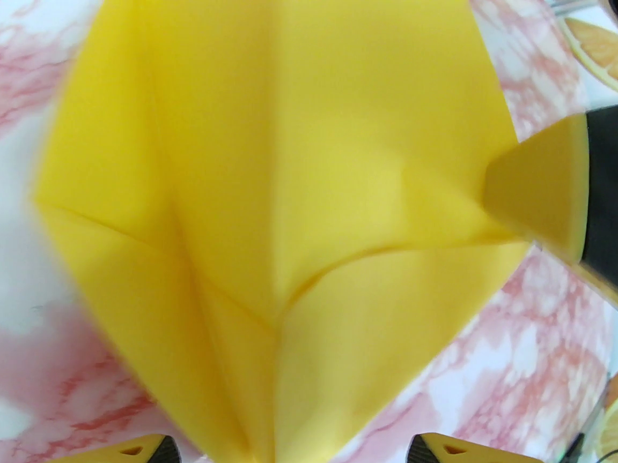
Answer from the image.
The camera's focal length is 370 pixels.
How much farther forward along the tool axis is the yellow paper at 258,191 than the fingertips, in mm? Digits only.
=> 21
